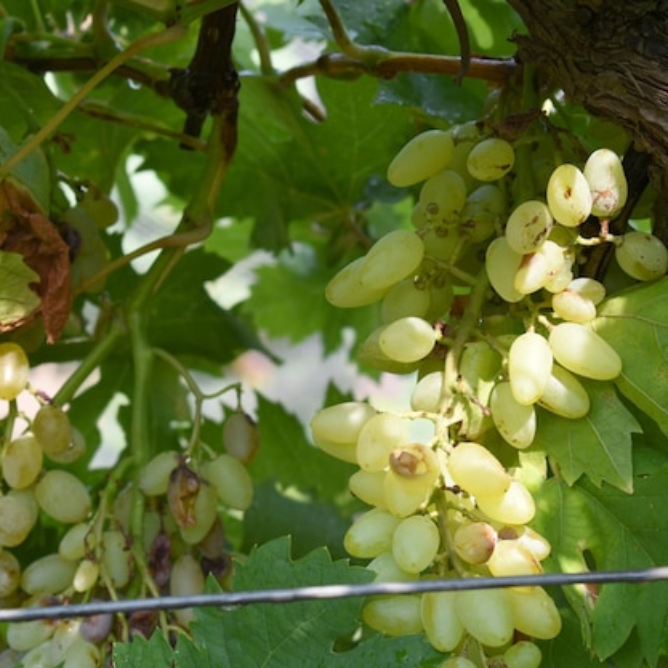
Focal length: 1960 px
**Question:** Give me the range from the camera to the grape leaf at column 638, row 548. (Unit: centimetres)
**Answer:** 59.7 centimetres

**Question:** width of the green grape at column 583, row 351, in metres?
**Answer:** 0.013 metres

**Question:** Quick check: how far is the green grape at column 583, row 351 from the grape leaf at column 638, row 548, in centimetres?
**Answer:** 6.3 centimetres

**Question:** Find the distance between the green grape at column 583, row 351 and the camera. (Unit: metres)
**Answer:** 0.588 metres

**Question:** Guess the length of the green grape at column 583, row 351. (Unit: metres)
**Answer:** 0.024 metres

